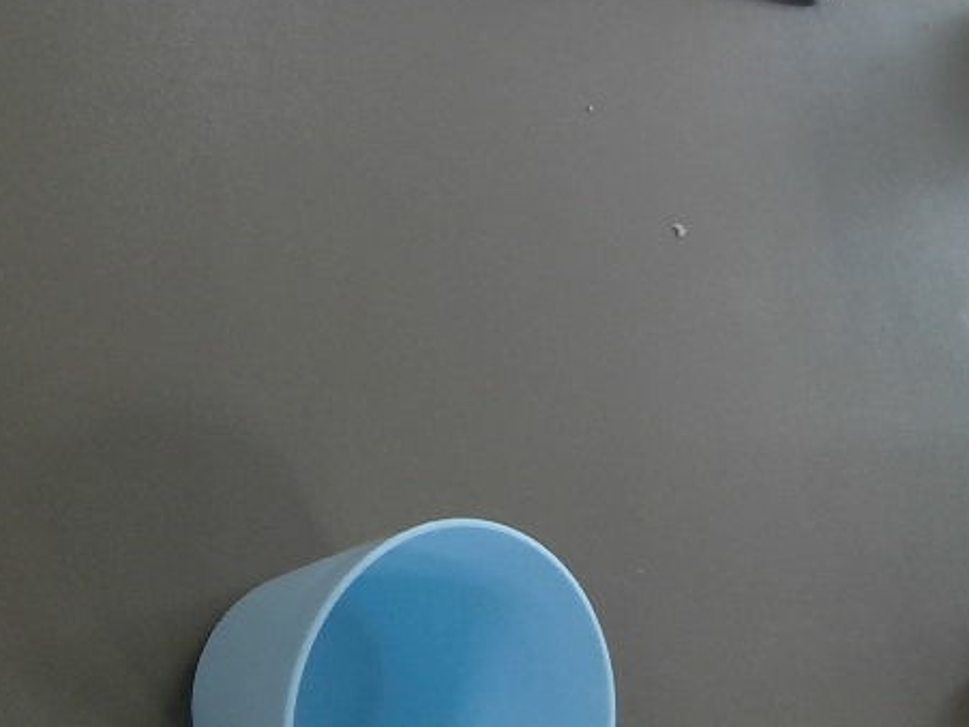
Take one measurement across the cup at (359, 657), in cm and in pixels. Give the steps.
Real size: about 9.6 cm
Opposite edges: (202, 657), (607, 657)
Size in the image = 607 - 202 = 405 px
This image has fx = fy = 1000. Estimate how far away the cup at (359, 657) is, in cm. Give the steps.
Distance from the camera = focal length * real size / size in the image = 1000 * 9.6 / 405 = 23.7 cm
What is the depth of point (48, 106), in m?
0.26
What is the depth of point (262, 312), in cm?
28.1
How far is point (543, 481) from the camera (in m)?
0.32
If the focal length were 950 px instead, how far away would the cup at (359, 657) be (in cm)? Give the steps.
Distance from the camera = focal length * real size / size in the image = 950 * 9.6 / 405 = 22.5 cm
